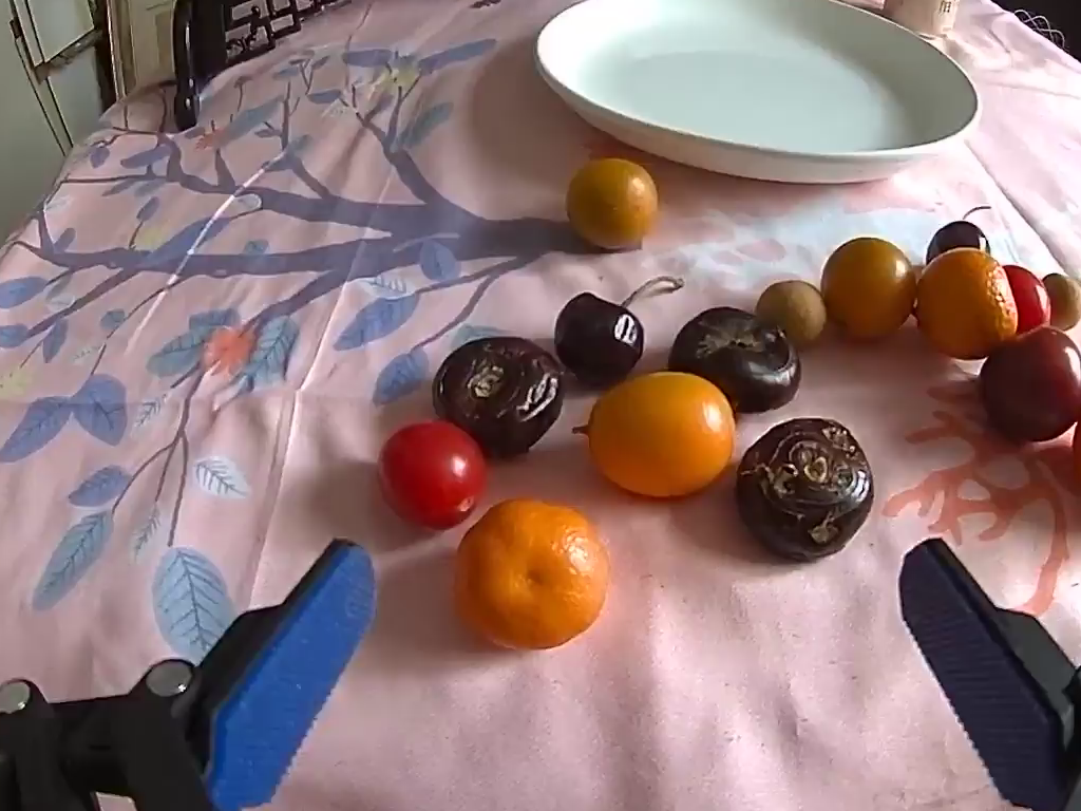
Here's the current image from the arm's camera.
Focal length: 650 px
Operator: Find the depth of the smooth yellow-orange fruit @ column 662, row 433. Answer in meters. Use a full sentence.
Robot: The smooth yellow-orange fruit @ column 662, row 433 has a depth from the camera of 0.170 meters.
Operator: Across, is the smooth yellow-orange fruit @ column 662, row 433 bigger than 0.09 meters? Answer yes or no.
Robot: no
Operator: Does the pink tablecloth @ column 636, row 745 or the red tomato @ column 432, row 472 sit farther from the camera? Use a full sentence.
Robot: As for the pink tablecloth @ column 636, row 745 and the red tomato @ column 432, row 472, the farther away is the red tomato.
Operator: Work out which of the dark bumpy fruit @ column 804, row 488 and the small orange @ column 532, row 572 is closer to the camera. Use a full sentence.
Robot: Looking at the dark bumpy fruit @ column 804, row 488 and the small orange @ column 532, row 572, what sits nearer the lens is the small orange.
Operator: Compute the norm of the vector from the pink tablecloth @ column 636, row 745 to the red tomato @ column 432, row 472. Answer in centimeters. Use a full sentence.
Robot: The pink tablecloth @ column 636, row 745 and the red tomato @ column 432, row 472 sit about 8.8 centimeters from each other.
